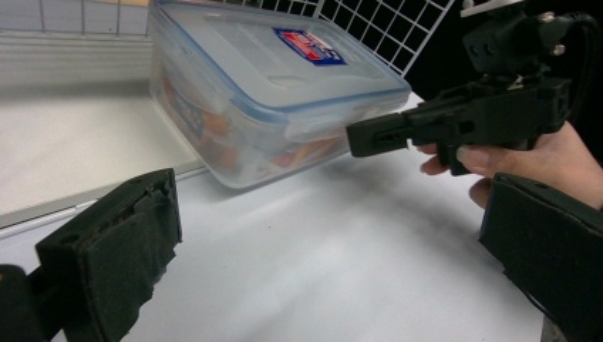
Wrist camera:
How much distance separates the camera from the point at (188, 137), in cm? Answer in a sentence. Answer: In this image, the depth of the point at (188, 137) is roughly 21.0 cm.
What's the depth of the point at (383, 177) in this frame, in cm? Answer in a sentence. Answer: From where the picture was taken, the point at (383, 177) is about 31.0 cm away.
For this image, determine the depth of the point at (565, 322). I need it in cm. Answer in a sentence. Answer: The distance from the camera to the point at (565, 322) is 6.7 cm.
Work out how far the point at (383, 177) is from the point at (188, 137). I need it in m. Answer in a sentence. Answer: A straight line from the point at (383, 177) to the point at (188, 137) would be 0.190 m long.
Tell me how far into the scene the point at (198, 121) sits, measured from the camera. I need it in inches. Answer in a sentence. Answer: The estimated depth of the point at (198, 121) from the camera is 7.7 in.
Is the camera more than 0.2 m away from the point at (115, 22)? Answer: yes
